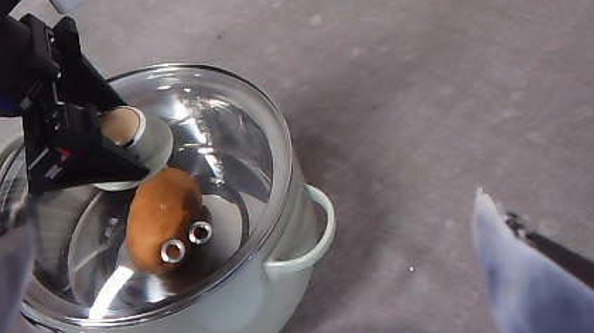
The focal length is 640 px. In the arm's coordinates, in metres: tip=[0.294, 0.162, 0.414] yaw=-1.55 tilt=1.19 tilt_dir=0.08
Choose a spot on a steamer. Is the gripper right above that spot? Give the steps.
Steamer: pixel (221, 329)
Going straight down, the gripper lands: below the picture
Error right in the picture ≈ -0.067 m
Error up in the picture ≈ 0.134 m
Picture right, in the arm's axes = (cos(yaw), sin(yaw)) = (cos(-1.55), sin(-1.55)) = (0.021, -1.000)
Picture up, in the arm's axes = (-sin(yaw), cos(yaw)) = (1.000, 0.021)
Move = error right × picture right + error up × picture up = -0.067 × (0.021, -1.000) + 0.134 × (1.000, 0.021) = (0.133, 0.070) m
Target = tip + move = (0.294, 0.162) + (0.133, 0.070) = (0.427, 0.232) m
Distance to move = √(0.133² + 0.070²) = 0.150 m
Lined up (within 0.02 m)? 0.150 ≥ 0.02, so no
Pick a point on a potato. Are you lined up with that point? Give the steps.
Potato: pixel (160, 212)
Going straight down, the gripper lands: below the picture
Error right in the picture ≈ -0.117 m
Error up in the picture ≈ 0.224 m
Picture right, in the arm's axes = (cos(yaw), sin(yaw)) = (cos(-1.55), sin(-1.55)) = (0.021, -1.000)
Picture up, in the arm's axes = (-sin(yaw), cos(yaw)) = (1.000, 0.021)
Move = error right × picture right + error up × picture up = -0.117 × (0.021, -1.000) + 0.224 × (1.000, 0.021) = (0.222, 0.122) m
Target = tip + move = (0.294, 0.162) + (0.222, 0.122) = (0.516, 0.284) m
Distance to move = √(0.222² + 0.122²) = 0.253 m
Lined up (within 0.02 m)? 0.253 ≥ 0.02, so no
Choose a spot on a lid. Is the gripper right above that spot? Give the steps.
Lid: pixel (226, 136)
Going straight down, the gripper lands: below the picture
Error right in the picture ≈ -0.069 m
Error up in the picture ≈ 0.310 m
Picture right, in the arm's axes = (cos(yaw), sin(yaw)) = (cos(-1.55), sin(-1.55)) = (0.021, -1.000)
Picture up, in the arm's axes = (-sin(yaw), cos(yaw)) = (1.000, 0.021)
Move = error right × picture right + error up × picture up = -0.069 × (0.021, -1.000) + 0.310 × (1.000, 0.021) = (0.309, 0.076) m
Target = tip + move = (0.294, 0.162) + (0.309, 0.076) = (0.603, 0.238) m
Distance to move = √(0.309² + 0.076²) = 0.318 m
Lined up (within 0.02 m)? 0.318 ≥ 0.02, so no
